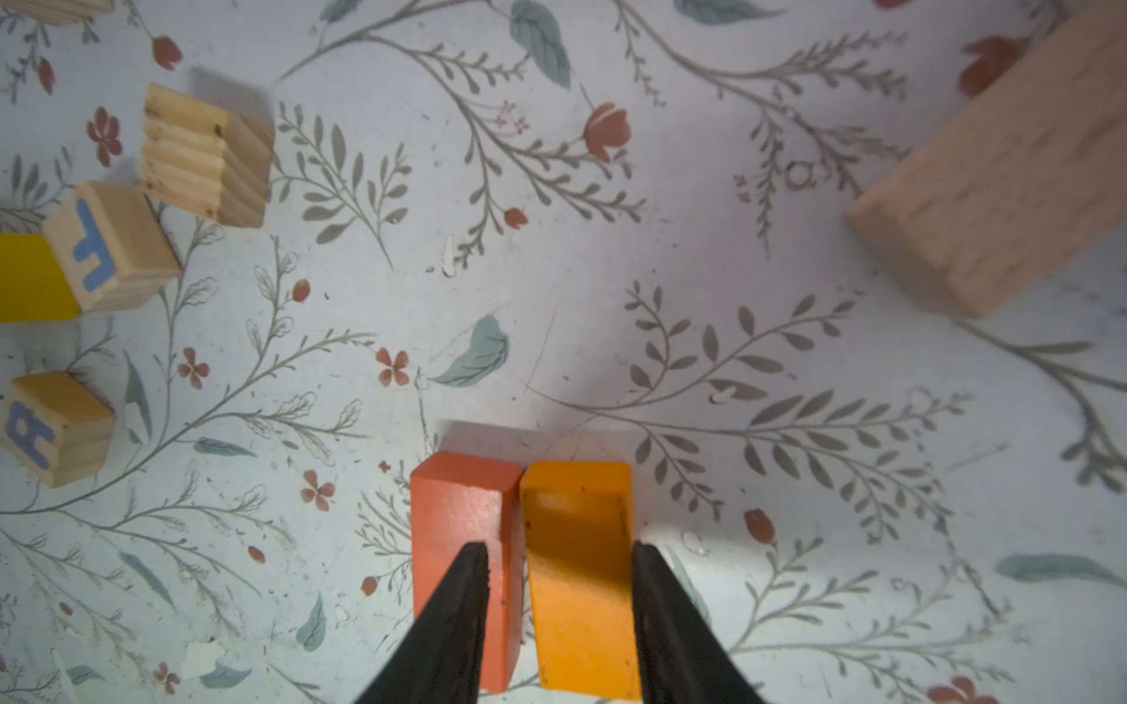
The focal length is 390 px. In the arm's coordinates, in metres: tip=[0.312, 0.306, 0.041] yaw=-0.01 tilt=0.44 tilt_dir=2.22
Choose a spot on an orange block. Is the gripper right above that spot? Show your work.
Orange block: pixel (464, 490)
Going straight down, the gripper lands at: (563, 549)
Gap right in the picture ~ -0.027 m
Gap up in the picture ~ 0.012 m
Picture right, in the arm's axes = (cos(yaw), sin(yaw)) = (cos(-0.01), sin(-0.01)) = (1.000, -0.010)
Picture up, in the arm's axes = (-sin(yaw), cos(yaw)) = (0.010, 1.000)
Move = gap right * picture right + gap up * picture up = -0.027 * (1.000, -0.010) + 0.012 * (0.010, 1.000) = (-0.027, 0.012) m
Goal = tip + move = (0.312, 0.306) + (-0.027, 0.012) = (0.285, 0.318) m
Distance to move = sqrt((-0.027)**2 + 0.012**2) = 0.030 m
Lined up (within 0.02 m)? 0.030 >= 0.02, so no
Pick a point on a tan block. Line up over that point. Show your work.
Tan block: pixel (999, 199)
Going straight down, the gripper lands at: (563, 549)
Gap right in the picture ~ 0.082 m
Gap up in the picture ~ 0.076 m
Picture right, in the arm's axes = (cos(yaw), sin(yaw)) = (cos(-0.01), sin(-0.01)) = (1.000, -0.010)
Picture up, in the arm's axes = (-sin(yaw), cos(yaw)) = (0.010, 1.000)
Move = gap right * picture right + gap up * picture up = 0.082 * (1.000, -0.010) + 0.076 * (0.010, 1.000) = (0.083, 0.075) m
Goal = tip + move = (0.312, 0.306) + (0.083, 0.075) = (0.395, 0.381) m
Distance to move = sqrt(0.083**2 + 0.075**2) = 0.112 m
Lined up to begin with (within 0.02 m)? 0.112 >= 0.02, so no
